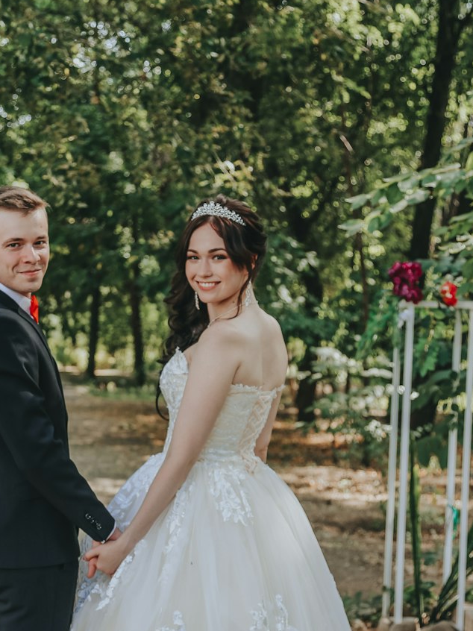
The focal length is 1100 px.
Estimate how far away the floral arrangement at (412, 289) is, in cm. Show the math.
Endpoints: (390, 279), (456, 285)
Actual size ≈ 36.3 cm
Size in the image = √((456 - 390)² + (285 - 279)²) = 66 px
Distance = focal length × actual size / size in the image = 1100 × 36.3 / 66 = 605.0 cm
